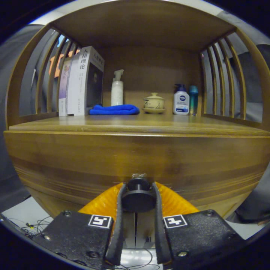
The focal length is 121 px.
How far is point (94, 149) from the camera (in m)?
0.135
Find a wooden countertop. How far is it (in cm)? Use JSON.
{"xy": [141, 125], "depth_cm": 14.3}
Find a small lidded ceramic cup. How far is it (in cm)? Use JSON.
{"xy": [153, 102], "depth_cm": 38.7}
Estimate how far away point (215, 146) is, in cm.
13.4
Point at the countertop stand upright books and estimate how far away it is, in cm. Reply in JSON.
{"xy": [81, 81], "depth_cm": 28.5}
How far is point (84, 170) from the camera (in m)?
0.141
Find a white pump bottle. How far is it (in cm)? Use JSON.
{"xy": [117, 89], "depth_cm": 40.8}
